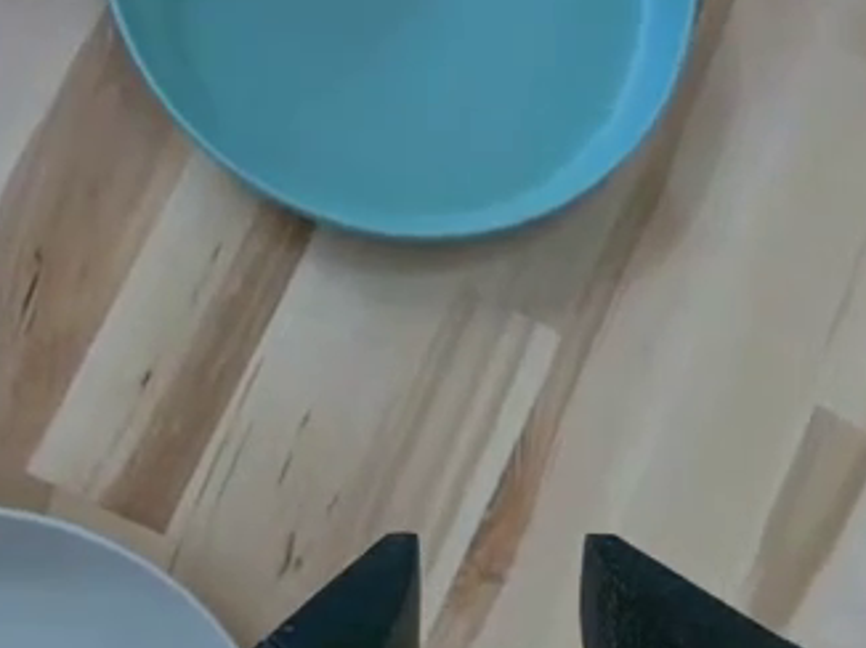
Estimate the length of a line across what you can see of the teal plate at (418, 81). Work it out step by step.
Actual span ≈ 16.3 cm
Edges: (155, 88), (670, 88)
Apparent span = 670 - 155 = 515 px
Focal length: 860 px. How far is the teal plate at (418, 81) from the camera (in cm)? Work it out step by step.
Depth = focal length · actual span / apparent span = 860 · 16.3 / 515 = 27.2 cm
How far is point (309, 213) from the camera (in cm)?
25.5
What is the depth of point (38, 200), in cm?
25.9
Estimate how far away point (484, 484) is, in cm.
28.1
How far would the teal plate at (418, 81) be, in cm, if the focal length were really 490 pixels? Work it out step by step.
Depth = focal length · actual span / apparent span = 490 · 16.3 / 515 = 15.5 cm
